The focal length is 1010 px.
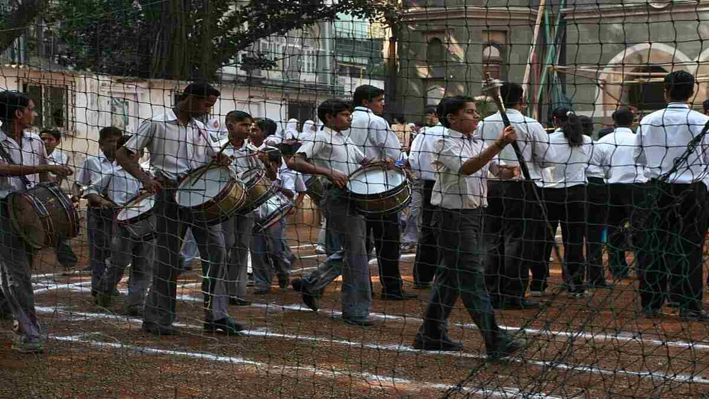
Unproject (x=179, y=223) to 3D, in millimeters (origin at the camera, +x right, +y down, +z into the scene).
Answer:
(-1191, 165, 6840)

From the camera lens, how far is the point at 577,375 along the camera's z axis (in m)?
5.50

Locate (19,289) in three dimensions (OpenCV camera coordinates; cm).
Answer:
(-213, 57, 640)

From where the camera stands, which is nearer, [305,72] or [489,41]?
[489,41]

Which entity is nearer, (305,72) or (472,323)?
(305,72)

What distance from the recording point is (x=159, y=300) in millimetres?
7078

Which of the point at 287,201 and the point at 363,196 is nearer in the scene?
the point at 363,196

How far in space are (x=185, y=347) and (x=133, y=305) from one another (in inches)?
61.0

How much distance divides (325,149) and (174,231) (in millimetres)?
1352

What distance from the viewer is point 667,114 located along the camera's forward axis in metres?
7.35

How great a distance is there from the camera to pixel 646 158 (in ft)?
25.3

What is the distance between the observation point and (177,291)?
9.23 m

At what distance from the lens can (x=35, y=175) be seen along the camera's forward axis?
685 cm

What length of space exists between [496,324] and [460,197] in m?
0.80

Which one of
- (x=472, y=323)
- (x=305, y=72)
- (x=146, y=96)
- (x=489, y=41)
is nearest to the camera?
(x=489, y=41)

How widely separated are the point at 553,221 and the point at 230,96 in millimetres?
6853

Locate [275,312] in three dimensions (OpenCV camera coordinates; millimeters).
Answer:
(-650, 935, 8289)

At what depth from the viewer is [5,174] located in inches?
243

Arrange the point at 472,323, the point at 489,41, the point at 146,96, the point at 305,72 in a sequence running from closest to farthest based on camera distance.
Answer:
1. the point at 489,41
2. the point at 305,72
3. the point at 472,323
4. the point at 146,96

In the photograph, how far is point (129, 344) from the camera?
6715mm

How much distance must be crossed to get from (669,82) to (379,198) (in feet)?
6.99

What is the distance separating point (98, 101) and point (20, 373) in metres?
2.43

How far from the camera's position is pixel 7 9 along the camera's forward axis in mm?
19031
